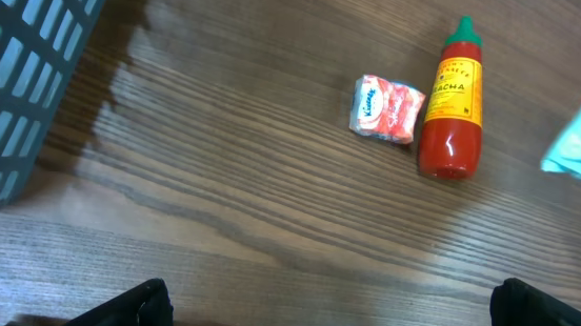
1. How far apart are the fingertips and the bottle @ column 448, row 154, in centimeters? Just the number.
27.1
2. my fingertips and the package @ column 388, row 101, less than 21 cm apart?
no
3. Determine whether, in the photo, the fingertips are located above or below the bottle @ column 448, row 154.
below
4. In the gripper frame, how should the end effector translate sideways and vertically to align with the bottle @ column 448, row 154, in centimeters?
11.1 right; 5.6 down
